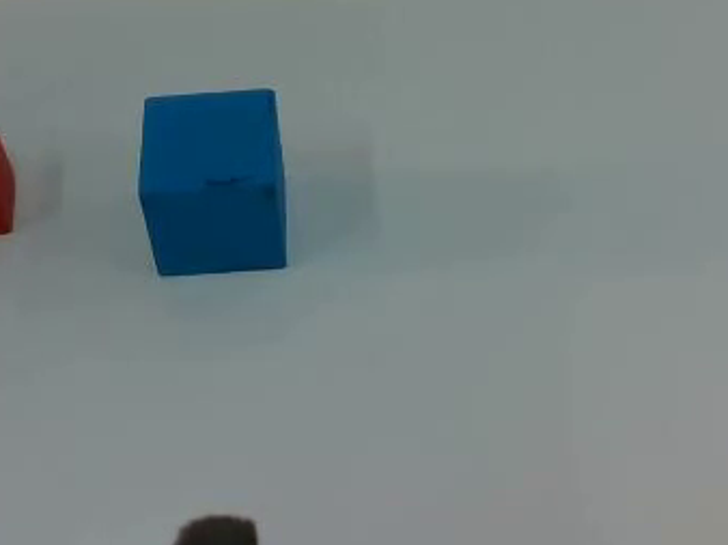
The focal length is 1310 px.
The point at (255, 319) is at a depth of 19.1 inches.
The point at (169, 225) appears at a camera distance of 18.7 inches.
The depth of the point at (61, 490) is 17.4 inches.
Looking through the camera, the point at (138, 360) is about 18.7 inches away.
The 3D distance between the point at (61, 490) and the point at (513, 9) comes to 11.6 inches.
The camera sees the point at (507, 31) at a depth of 22.9 inches.
